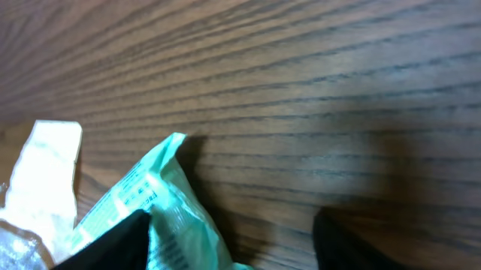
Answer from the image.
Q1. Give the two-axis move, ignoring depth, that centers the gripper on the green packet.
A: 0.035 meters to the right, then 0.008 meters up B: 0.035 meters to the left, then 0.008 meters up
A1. B

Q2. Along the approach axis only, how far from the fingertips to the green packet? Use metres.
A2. 0.010 meters

